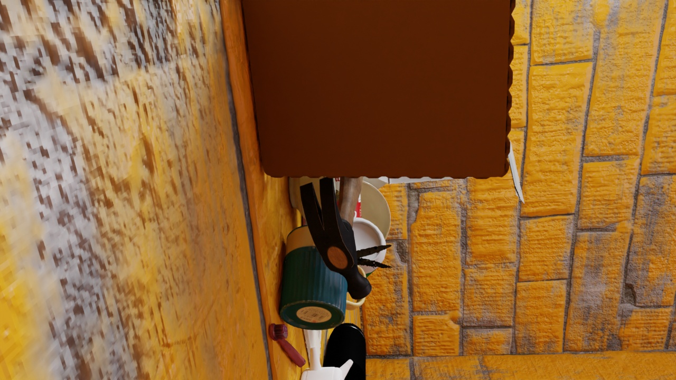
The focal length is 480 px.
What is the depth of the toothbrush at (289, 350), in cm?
59.1
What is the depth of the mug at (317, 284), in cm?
60.5
